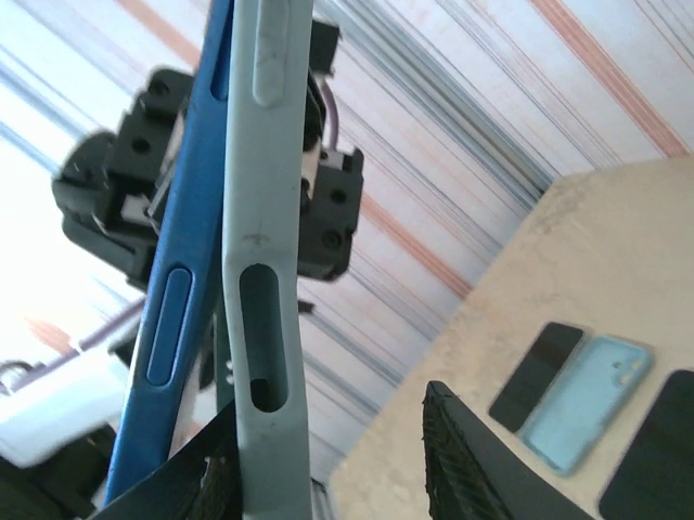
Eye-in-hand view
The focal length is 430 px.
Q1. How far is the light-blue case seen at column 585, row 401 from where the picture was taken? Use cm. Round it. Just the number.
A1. 44

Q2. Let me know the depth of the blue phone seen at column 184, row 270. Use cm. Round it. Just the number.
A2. 10

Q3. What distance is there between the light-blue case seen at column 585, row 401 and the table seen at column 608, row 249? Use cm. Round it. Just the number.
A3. 23

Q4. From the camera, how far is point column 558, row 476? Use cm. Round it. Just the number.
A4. 41

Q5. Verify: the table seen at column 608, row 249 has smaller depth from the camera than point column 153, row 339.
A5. no

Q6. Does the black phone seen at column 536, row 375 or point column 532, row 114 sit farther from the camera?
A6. point column 532, row 114

